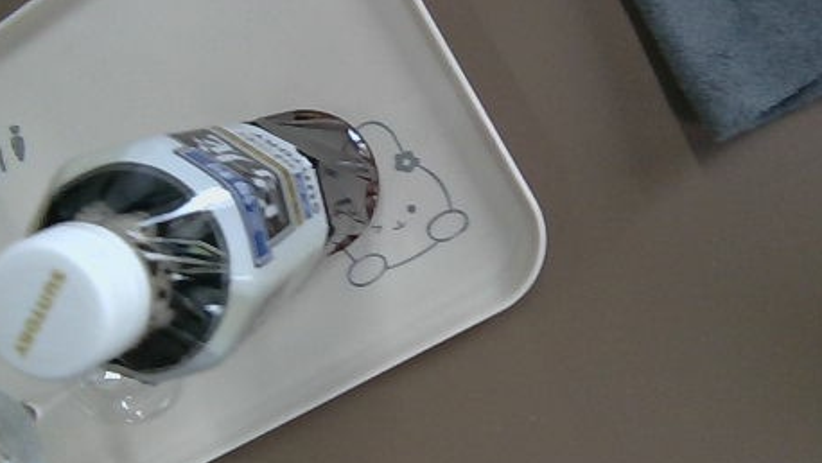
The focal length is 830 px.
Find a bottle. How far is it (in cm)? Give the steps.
Pixel: (166, 239)
Endpoints: (150, 139), (212, 364)
Size in pixels = sqrt((212 - 150)^2 + (364 - 139)^2) = 233 px
Physical size: about 5.7 cm
Distance from the camera = focal length * physical size / size in pixels = 830 * 5.7 / 233 = 20.3 cm
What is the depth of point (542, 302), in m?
0.361
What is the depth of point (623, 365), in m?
0.360
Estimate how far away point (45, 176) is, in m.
0.391
